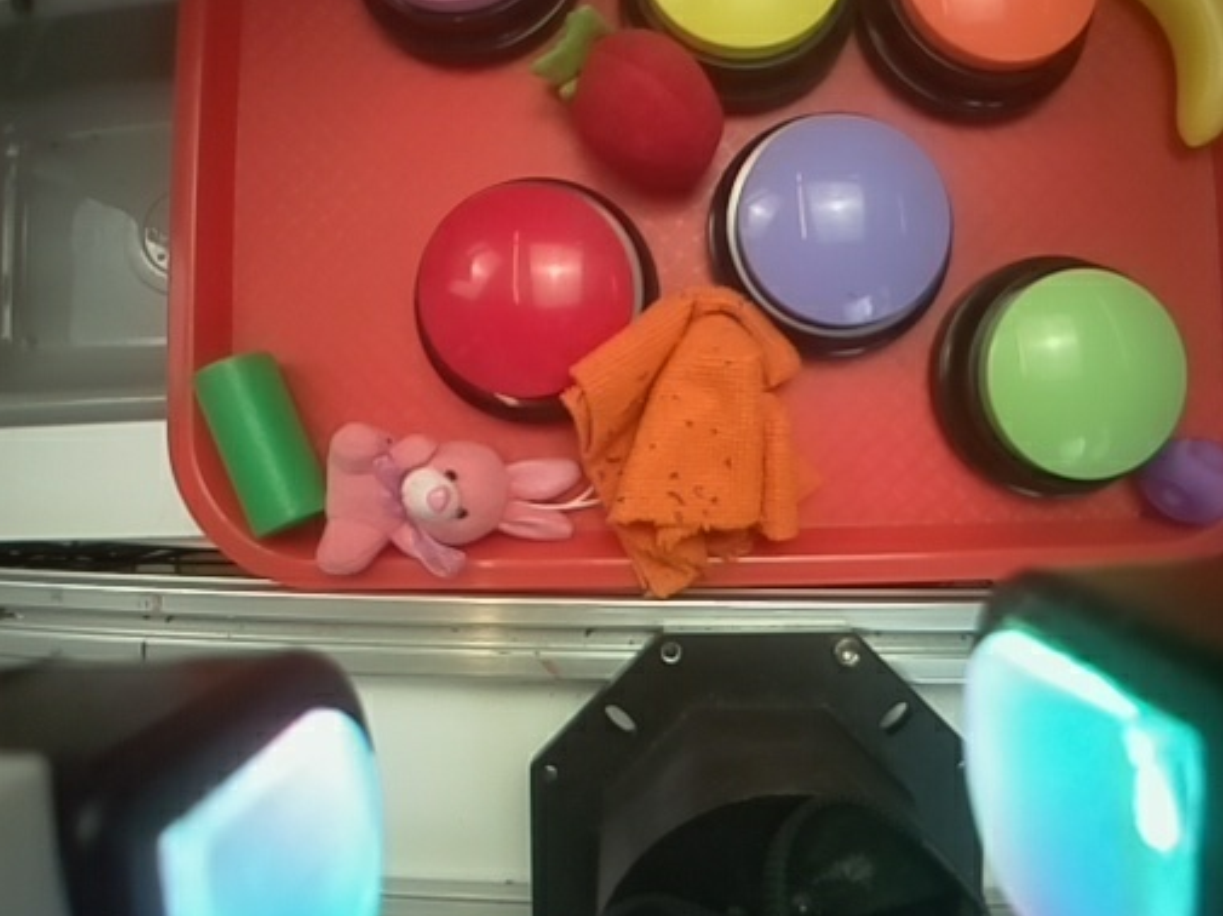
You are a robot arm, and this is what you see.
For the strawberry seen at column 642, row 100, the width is four centimetres.
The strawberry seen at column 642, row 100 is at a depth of twenty-five centimetres.
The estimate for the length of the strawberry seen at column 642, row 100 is seven centimetres.
